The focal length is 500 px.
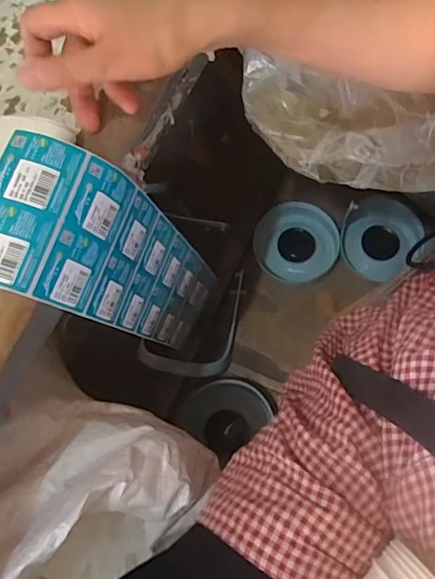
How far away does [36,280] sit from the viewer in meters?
0.356

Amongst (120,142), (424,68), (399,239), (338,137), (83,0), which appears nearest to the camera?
(83,0)

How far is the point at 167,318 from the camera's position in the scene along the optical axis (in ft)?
1.999

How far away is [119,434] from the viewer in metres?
0.495

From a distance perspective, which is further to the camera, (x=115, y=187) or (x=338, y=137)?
(x=338, y=137)

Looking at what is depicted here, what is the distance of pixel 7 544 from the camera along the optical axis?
440 millimetres

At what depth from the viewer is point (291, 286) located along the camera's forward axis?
92.9 cm

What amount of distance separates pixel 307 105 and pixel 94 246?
30.5cm

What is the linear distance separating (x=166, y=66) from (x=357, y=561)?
1.291 feet

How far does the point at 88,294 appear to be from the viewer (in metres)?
0.401

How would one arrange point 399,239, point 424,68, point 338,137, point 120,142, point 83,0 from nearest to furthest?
point 83,0
point 424,68
point 120,142
point 338,137
point 399,239

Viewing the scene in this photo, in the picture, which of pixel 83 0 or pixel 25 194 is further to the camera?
pixel 25 194

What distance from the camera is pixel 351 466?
1.384 feet

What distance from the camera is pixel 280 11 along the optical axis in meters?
0.298

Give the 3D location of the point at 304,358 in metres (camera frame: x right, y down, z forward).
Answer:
(0.156, 0.119, 0.895)

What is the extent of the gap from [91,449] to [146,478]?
57 mm

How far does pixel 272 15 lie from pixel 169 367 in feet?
2.045

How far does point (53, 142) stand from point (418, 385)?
34.0 centimetres

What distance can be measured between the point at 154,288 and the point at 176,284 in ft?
0.208

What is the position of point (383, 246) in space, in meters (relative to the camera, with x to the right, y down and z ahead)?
(0.312, -0.081, 0.908)

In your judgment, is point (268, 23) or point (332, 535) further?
point (332, 535)

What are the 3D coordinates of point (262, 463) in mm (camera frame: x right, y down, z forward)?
(41, 151, 456)

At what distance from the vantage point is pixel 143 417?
54.7cm
